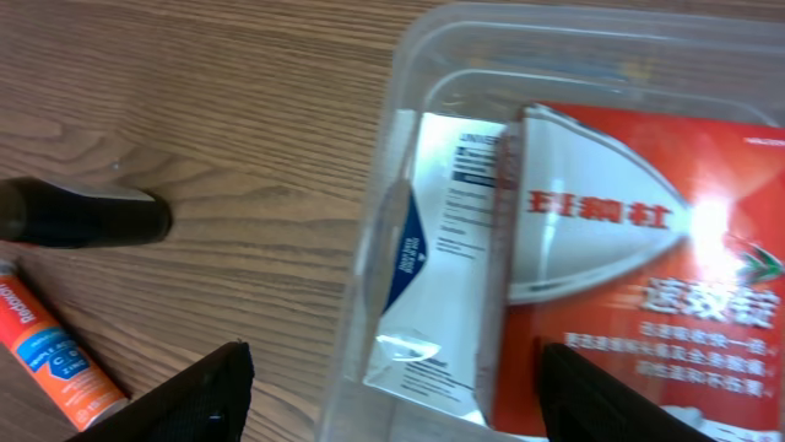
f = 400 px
<question>Suppose the image is cut down the middle and the two halves trade places. Would the part of the container @ (715, 73) then sit in the right-hand half?</question>
<answer>No</answer>
<question>To put the bottle @ (58, 214) dead centre, is aiming the camera a bit more to the left the correct fix?</question>
<answer>Yes</answer>
